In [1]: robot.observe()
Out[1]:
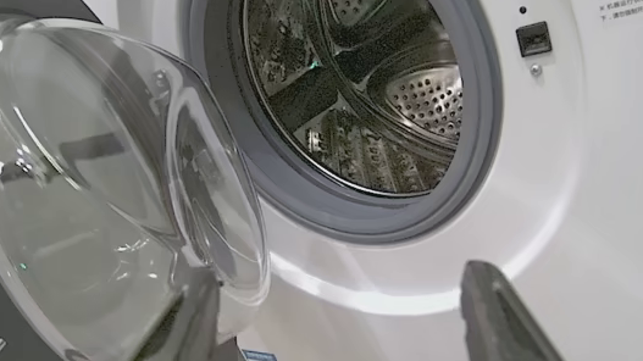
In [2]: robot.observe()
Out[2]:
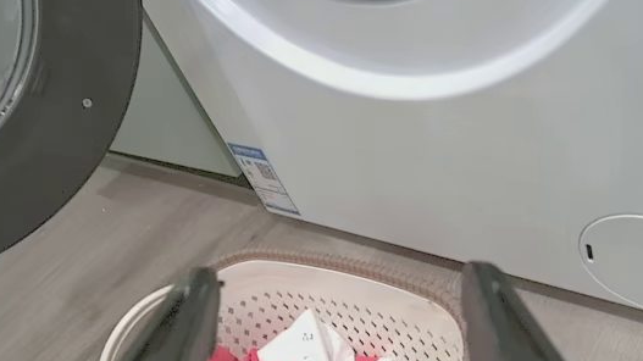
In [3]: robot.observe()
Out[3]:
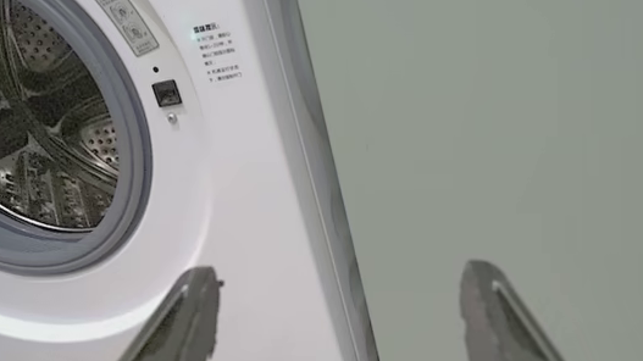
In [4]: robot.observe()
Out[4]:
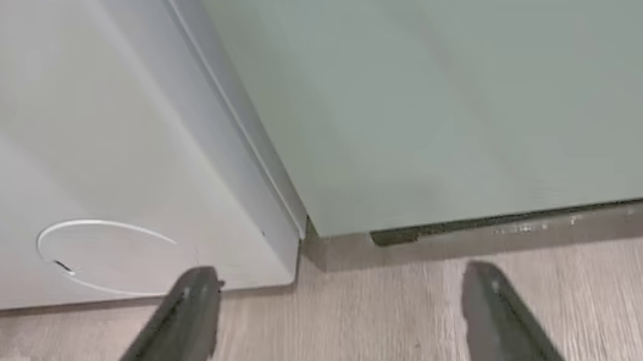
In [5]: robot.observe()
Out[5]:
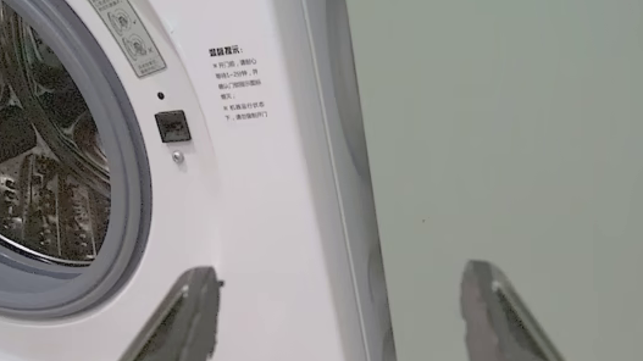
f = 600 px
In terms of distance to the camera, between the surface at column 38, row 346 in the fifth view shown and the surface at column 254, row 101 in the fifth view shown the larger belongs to the surface at column 38, row 346 in the fifth view shown.
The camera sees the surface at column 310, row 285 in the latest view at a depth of 426 millimetres.
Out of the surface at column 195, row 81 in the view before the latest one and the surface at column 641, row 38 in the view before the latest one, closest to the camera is the surface at column 641, row 38 in the view before the latest one.
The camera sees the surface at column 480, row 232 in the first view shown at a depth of 541 millimetres.
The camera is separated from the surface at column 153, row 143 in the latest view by 430 millimetres.
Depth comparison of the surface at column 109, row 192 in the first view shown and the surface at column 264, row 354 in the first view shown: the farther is the surface at column 264, row 354 in the first view shown.
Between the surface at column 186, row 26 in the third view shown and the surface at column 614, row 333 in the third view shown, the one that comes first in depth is the surface at column 186, row 26 in the third view shown.
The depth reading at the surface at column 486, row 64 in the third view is 465 millimetres.
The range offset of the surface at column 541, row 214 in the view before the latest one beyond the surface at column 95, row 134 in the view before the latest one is 81 millimetres.
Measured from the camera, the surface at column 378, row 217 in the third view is 540 millimetres away.
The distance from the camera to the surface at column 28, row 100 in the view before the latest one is 286 millimetres.
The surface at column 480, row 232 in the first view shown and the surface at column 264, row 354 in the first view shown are 402 millimetres apart.
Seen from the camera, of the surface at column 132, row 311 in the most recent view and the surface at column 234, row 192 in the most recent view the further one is the surface at column 132, row 311 in the most recent view.
